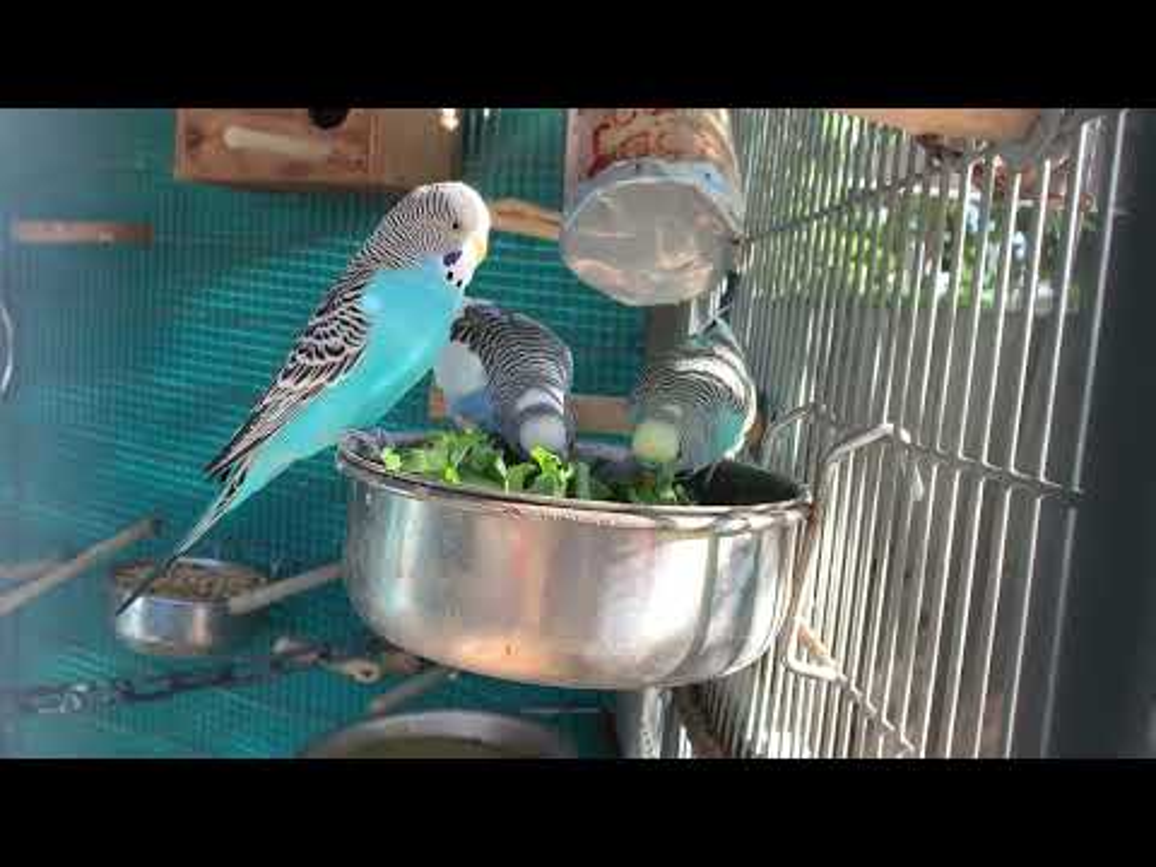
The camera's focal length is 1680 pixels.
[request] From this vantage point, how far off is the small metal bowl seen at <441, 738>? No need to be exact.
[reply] about 86 centimeters
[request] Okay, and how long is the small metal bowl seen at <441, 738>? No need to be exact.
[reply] about 13 centimeters
